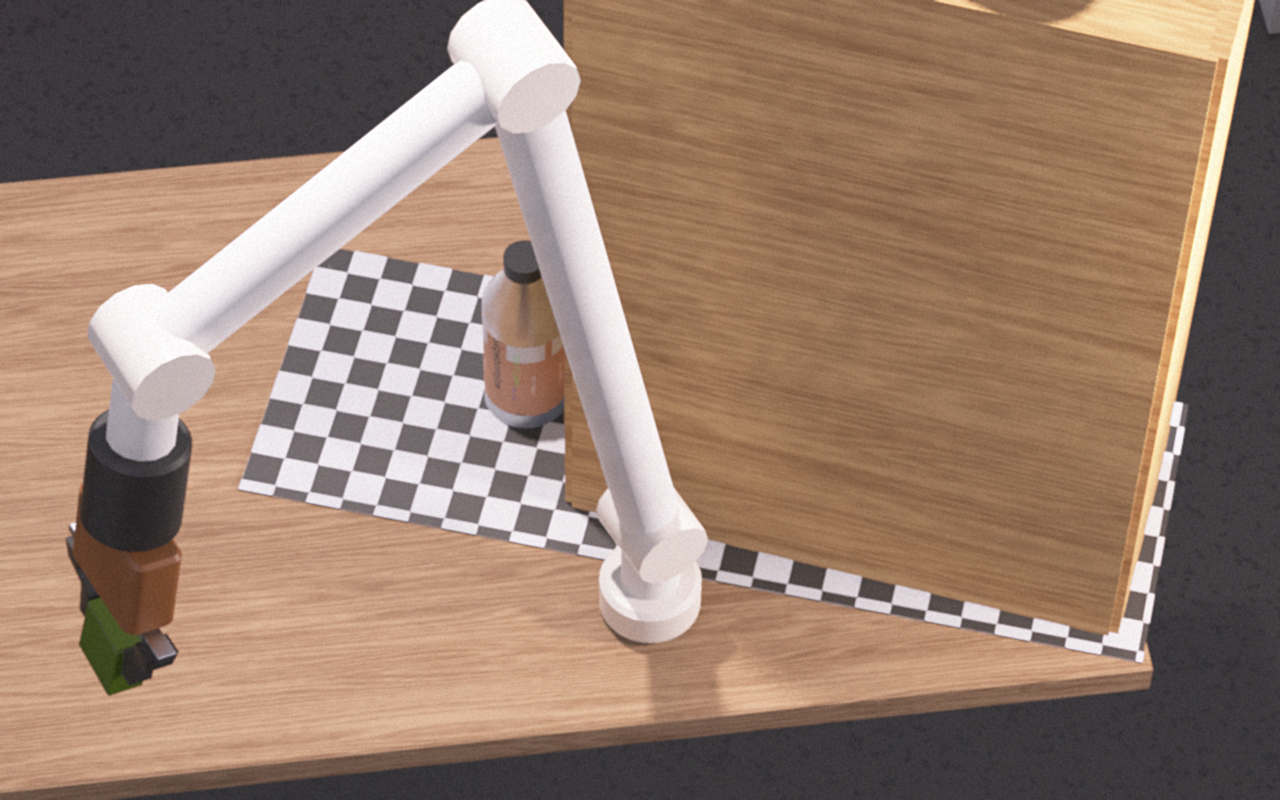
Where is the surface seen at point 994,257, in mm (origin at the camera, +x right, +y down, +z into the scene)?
(226, -91, 2641)

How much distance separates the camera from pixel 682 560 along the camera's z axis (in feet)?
9.399

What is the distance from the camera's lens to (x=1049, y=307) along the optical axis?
2665 millimetres

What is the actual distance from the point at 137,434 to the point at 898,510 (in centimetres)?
64.1

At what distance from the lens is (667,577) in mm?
2871

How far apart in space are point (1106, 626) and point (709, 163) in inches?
19.96

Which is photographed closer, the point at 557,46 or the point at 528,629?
the point at 557,46

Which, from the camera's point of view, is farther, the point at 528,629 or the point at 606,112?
the point at 528,629

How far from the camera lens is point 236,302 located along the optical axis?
2.419 meters

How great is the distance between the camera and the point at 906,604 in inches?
116.12

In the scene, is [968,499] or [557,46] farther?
[968,499]

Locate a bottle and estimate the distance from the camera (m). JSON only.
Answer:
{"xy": [521, 344], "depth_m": 2.957}

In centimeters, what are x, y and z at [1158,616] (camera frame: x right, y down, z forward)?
(50.1, 20.9, 399.9)

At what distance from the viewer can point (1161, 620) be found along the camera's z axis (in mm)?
3997

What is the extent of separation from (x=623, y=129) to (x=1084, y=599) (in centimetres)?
52.2

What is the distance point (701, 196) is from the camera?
2675 millimetres

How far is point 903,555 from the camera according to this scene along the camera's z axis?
292.8 cm

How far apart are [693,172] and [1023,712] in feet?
4.555
